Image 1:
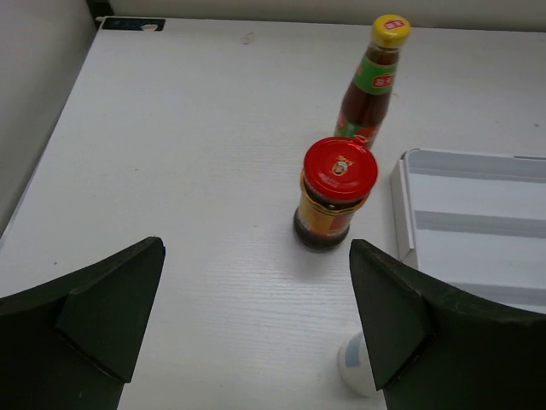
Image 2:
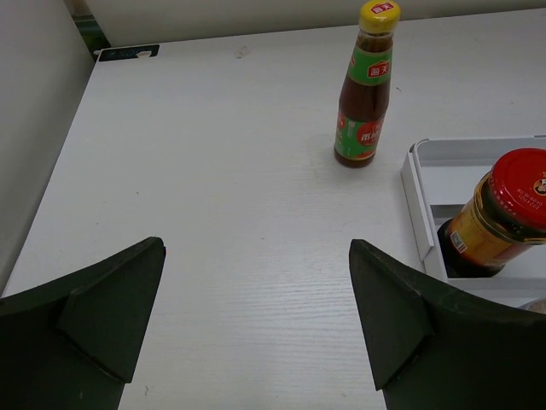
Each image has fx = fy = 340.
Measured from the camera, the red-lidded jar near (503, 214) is 237 mm away.
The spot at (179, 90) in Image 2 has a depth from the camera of 537 mm.
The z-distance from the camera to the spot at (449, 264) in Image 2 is 323 mm.
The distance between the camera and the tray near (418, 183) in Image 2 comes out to 360 mm.
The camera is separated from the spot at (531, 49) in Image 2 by 507 mm.
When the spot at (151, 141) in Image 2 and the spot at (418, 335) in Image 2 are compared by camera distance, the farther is the spot at (151, 141) in Image 2.
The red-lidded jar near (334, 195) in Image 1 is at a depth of 280 mm.
